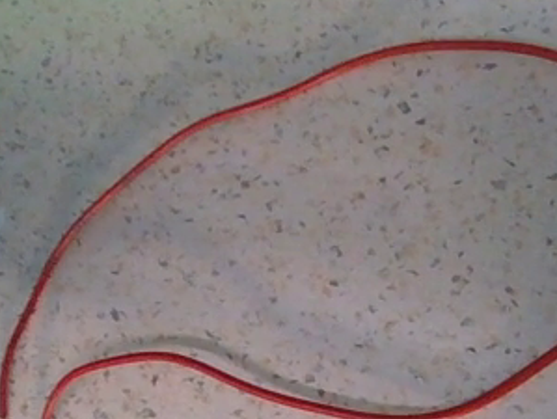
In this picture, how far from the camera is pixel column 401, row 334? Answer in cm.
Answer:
~22.7 cm
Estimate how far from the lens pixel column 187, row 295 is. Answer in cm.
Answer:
~25.4 cm
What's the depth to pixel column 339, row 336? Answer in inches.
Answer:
~9.2 in
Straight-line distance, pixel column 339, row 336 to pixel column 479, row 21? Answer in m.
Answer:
~0.110 m
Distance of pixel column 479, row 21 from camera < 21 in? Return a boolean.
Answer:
True
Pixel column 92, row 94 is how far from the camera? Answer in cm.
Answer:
~29.3 cm
